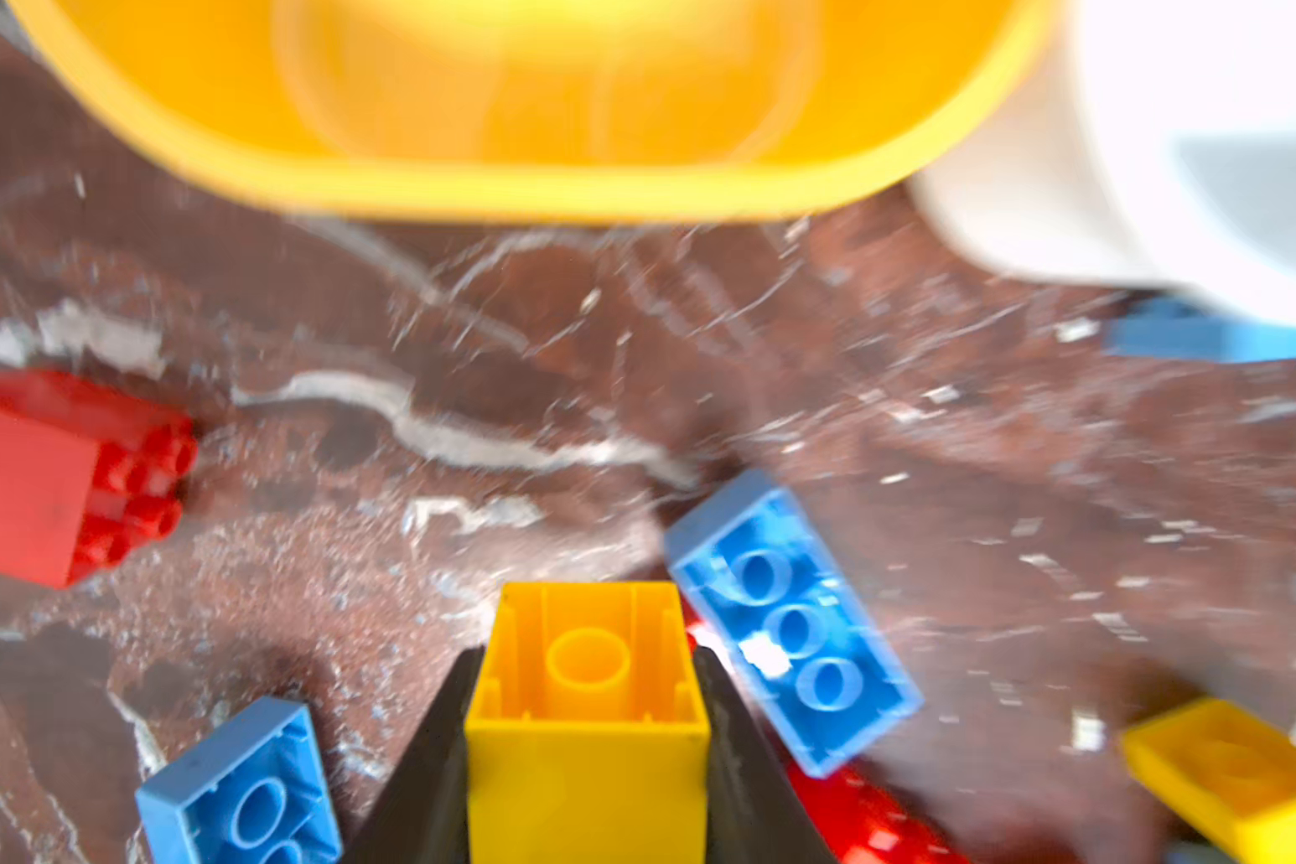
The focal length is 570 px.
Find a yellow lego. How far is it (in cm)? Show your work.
Pixel: (603, 690)
Endpoints: (465, 724), (708, 724)
Apparent span = 708 - 465 = 243 px
Actual span ≈ 3.2 cm
Depth = focal length * actual span / apparent span = 570 * 3.2 / 243 = 7.5 cm
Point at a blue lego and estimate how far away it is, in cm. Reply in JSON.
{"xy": [754, 571], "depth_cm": 14.1}
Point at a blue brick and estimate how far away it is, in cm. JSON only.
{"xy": [235, 805], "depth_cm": 13.2}
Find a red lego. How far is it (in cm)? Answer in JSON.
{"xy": [39, 466], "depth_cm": 11.8}
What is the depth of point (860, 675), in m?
0.143
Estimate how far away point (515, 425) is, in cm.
15.3
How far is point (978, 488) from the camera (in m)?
0.162
